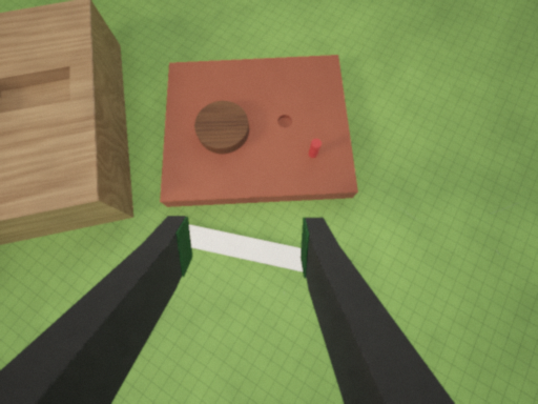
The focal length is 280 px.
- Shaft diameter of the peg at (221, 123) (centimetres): 3.8
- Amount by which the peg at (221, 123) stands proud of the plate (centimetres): 0.9
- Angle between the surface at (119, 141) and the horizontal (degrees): 90
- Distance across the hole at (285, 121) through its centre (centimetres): 1.1
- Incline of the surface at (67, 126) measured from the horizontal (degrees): 0
